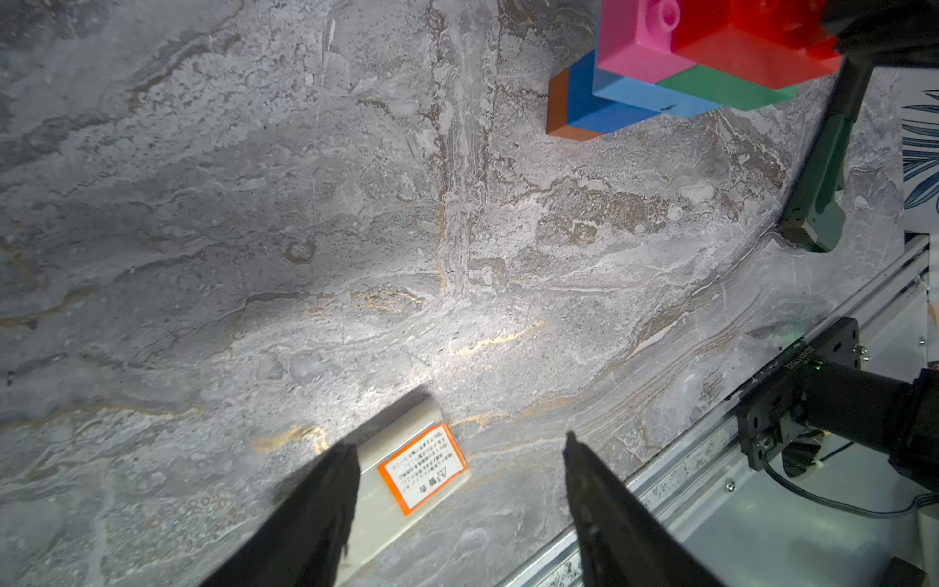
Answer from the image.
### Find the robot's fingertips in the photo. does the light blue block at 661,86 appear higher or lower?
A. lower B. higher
B

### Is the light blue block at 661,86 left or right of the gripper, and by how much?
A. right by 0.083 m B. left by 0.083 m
A

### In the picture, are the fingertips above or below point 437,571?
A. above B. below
A

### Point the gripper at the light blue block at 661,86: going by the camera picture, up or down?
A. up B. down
A

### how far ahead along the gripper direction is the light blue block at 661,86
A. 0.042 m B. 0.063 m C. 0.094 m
C

